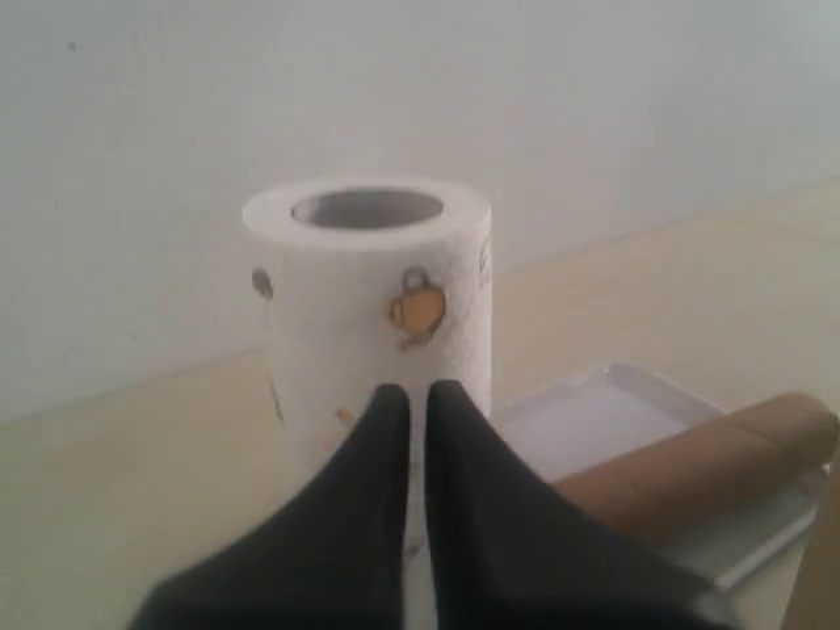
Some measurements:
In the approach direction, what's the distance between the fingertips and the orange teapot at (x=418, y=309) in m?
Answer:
In the pointing direction, the distance still to close between the jaws and the orange teapot at (x=418, y=309) is 0.072 m.
